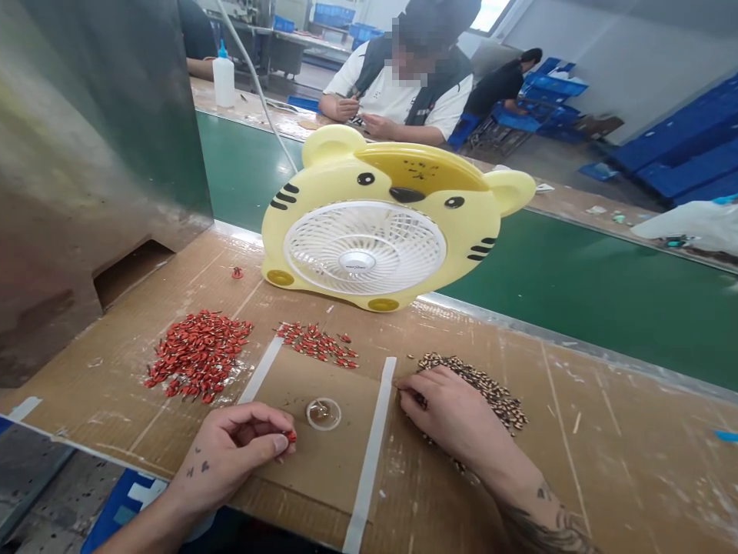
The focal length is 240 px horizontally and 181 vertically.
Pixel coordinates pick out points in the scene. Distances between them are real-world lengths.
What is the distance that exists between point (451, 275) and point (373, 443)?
11.07 inches

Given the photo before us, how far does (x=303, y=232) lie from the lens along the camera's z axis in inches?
10.25

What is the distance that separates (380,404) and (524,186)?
351 millimetres

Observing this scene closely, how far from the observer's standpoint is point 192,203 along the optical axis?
30.9cm

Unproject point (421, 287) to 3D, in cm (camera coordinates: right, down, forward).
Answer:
(6.5, 1.9, 35.3)

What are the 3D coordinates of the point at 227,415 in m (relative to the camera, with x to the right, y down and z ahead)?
(-0.132, 0.176, 0.203)

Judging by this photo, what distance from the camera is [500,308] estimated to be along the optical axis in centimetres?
125.0

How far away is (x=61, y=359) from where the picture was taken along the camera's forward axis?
0.200 metres

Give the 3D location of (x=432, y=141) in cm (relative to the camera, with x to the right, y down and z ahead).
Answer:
(24.7, -73.6, 109.8)

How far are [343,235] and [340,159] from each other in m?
0.093

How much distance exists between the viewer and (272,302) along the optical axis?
1.173 ft

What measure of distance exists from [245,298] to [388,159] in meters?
0.301

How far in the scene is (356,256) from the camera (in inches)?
10.94

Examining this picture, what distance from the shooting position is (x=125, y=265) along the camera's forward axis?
29.0cm

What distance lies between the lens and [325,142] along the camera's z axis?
19.8 cm

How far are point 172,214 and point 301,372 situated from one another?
34.0cm

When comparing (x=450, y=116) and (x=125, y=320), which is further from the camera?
(x=450, y=116)

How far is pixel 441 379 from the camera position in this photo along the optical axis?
32.1 centimetres

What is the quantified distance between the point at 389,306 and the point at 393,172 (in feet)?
0.815

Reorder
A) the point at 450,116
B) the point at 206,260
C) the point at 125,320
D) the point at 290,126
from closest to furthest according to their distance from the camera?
the point at 125,320 → the point at 206,260 → the point at 290,126 → the point at 450,116

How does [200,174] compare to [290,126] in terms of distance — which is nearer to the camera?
[200,174]

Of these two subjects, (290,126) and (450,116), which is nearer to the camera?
(290,126)

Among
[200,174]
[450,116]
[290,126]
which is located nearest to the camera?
[200,174]
